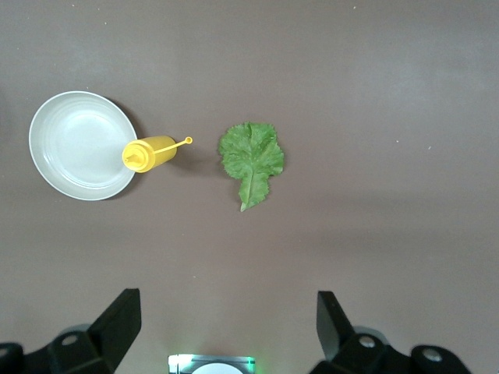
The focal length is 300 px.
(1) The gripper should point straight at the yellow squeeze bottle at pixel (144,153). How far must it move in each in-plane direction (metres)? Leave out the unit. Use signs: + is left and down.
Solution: (0.136, -0.077)
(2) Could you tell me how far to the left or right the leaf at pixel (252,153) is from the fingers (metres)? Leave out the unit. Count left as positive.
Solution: -0.016
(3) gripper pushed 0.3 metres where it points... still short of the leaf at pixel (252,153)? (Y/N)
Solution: Y
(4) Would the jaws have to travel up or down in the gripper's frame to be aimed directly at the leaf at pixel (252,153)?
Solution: up
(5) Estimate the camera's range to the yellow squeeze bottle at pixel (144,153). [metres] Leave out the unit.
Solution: 0.422
